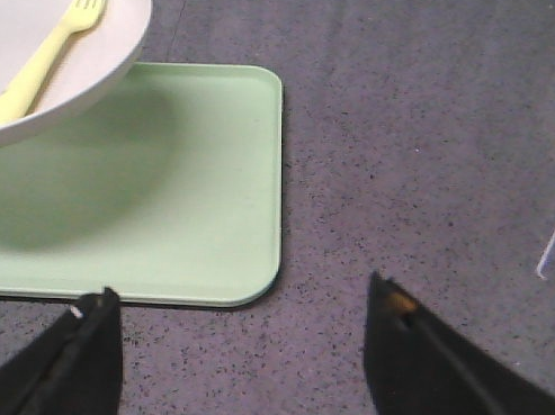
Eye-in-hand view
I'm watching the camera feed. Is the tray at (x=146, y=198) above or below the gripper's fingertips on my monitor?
above
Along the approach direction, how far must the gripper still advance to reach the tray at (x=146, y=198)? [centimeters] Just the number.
27.7
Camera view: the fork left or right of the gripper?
left
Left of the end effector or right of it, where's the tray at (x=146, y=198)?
left
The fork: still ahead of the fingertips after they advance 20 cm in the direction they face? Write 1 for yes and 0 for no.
1
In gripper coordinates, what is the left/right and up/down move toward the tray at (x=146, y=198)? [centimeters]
6.6 to the left, 8.6 down
